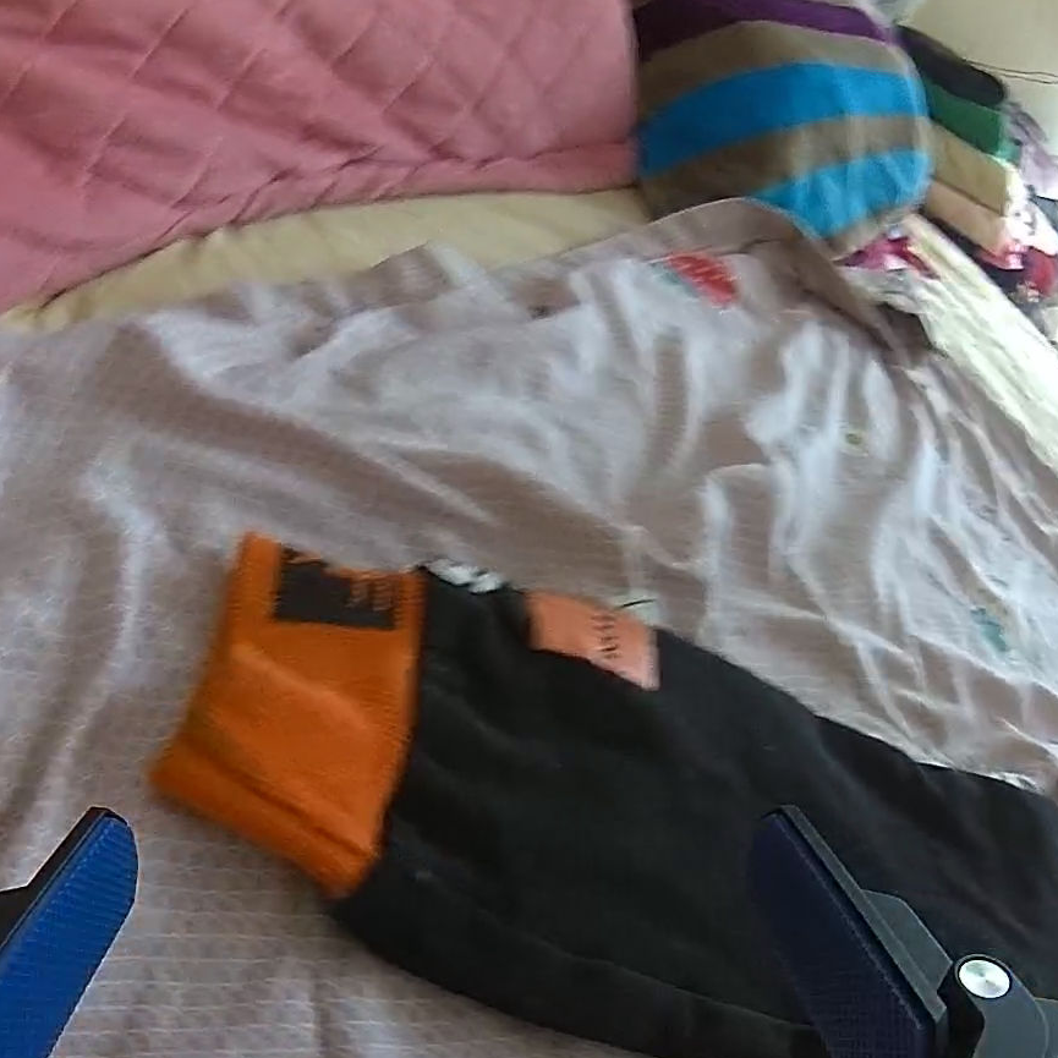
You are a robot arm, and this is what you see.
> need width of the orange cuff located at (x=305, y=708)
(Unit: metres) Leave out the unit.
0.051
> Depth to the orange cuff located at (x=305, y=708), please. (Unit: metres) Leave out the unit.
0.165
